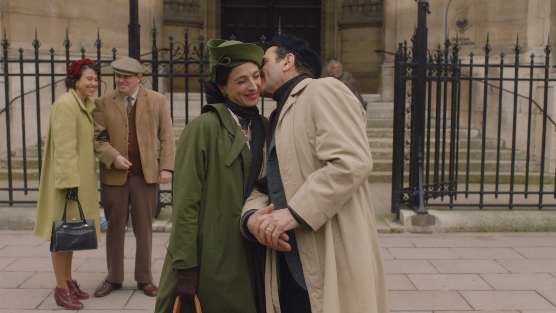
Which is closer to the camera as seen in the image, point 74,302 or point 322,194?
point 322,194

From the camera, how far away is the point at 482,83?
9.36 meters

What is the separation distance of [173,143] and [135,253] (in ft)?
3.69

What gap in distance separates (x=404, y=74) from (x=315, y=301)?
442 cm

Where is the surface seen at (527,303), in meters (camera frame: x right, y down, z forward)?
(1.83, 1.08, 4.09)

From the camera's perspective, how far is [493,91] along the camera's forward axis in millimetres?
8875

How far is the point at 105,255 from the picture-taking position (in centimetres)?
520

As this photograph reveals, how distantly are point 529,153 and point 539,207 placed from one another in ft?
2.45

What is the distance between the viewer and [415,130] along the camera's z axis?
6.23 metres

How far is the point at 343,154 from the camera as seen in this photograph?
6.98 ft

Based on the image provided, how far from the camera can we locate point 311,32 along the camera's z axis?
41.3 ft

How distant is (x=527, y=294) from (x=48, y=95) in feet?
24.6

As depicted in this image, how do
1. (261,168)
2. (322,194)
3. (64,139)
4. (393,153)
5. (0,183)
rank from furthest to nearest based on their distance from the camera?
(0,183) > (393,153) > (64,139) > (261,168) > (322,194)

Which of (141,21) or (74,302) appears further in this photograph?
(141,21)

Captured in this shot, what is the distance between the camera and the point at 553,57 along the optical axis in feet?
28.2

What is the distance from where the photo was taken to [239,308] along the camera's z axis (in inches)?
94.0

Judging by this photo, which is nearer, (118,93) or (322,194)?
(322,194)

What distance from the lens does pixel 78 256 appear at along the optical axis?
5148 mm

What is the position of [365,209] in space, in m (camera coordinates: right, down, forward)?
(0.37, 0.22, 2.33)

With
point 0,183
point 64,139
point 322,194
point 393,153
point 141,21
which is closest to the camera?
point 322,194

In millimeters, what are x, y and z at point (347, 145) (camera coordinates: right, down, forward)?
(267, -41, 2137)

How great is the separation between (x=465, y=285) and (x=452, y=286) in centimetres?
11

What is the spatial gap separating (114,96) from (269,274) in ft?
7.90
